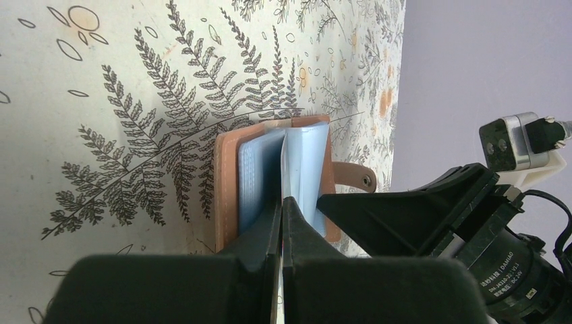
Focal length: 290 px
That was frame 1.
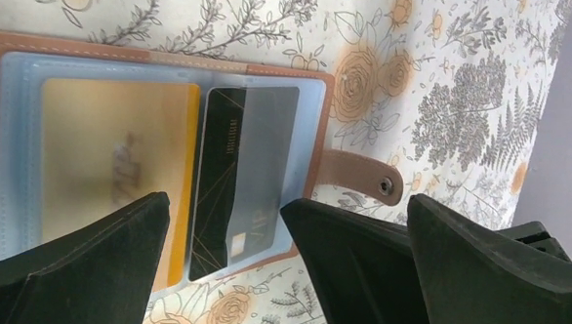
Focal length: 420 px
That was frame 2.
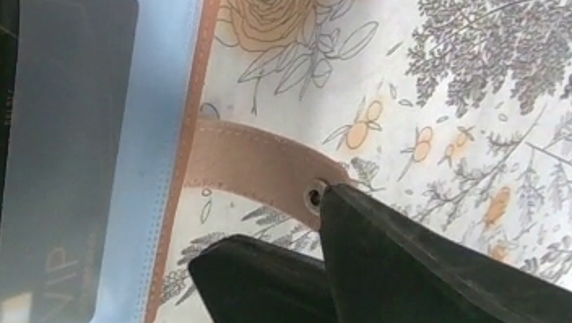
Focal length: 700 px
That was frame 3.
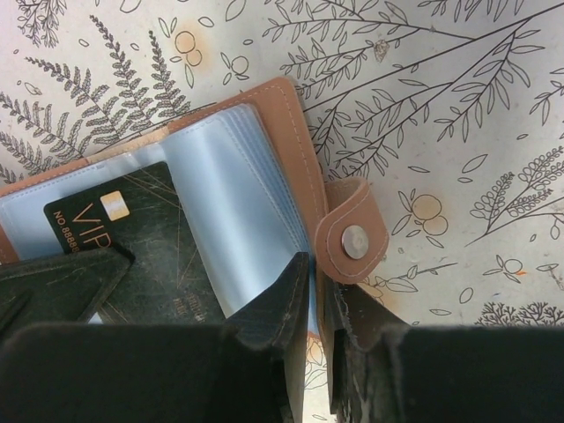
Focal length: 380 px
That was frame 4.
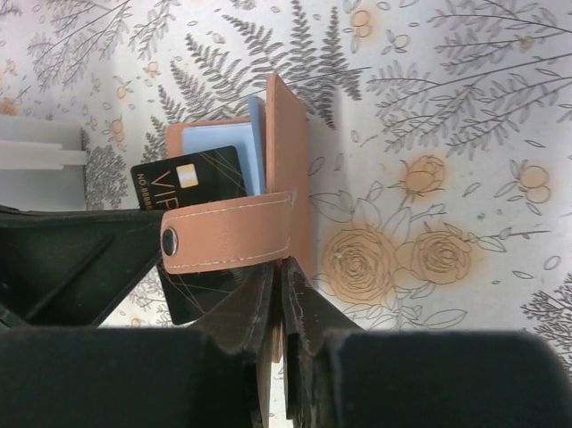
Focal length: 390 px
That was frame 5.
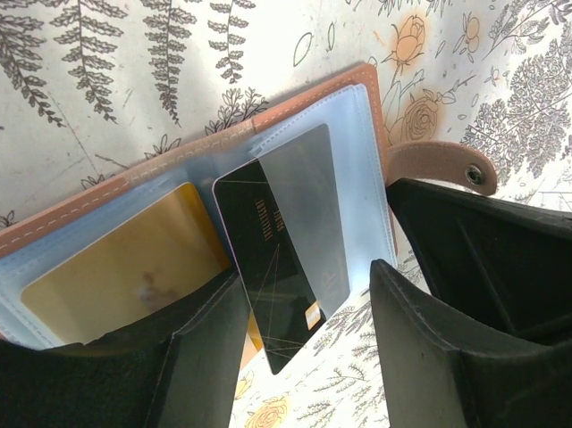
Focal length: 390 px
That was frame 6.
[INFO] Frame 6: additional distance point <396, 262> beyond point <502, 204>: 61 millimetres
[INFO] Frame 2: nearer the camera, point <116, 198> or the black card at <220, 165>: point <116, 198>
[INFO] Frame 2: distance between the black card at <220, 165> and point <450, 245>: 98 millimetres
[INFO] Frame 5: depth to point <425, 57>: 180 millimetres
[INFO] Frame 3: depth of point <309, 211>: 196 millimetres
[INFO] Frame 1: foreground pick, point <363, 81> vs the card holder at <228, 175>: the card holder at <228, 175>
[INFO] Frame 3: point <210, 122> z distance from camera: 197 millimetres
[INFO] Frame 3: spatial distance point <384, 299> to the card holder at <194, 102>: 84 millimetres
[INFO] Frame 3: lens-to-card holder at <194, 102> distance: 186 millimetres
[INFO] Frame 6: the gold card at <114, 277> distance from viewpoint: 119 millimetres
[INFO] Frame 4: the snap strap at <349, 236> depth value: 121 millimetres
